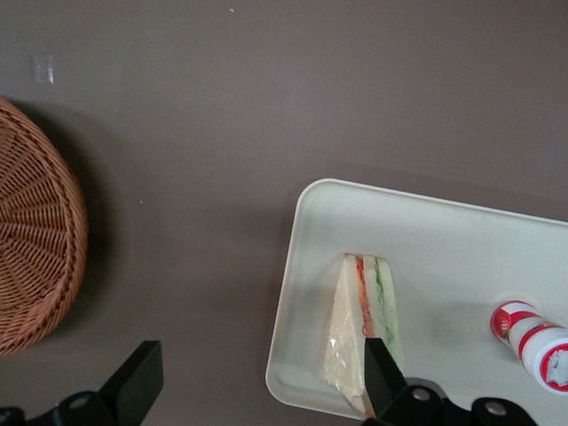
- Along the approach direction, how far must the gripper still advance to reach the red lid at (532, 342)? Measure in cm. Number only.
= 12.2
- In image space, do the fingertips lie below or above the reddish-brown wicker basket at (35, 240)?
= below
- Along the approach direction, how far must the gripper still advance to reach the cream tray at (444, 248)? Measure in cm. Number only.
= 19.8
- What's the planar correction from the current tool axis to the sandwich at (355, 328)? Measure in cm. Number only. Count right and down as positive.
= 7.6, 7.5
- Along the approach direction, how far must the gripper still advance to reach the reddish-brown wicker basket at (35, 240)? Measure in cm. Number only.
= 22.3
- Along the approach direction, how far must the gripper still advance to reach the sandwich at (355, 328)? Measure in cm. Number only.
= 14.3
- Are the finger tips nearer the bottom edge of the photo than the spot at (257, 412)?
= no
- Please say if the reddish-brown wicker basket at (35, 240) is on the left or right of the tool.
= left
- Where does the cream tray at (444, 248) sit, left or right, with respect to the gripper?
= right
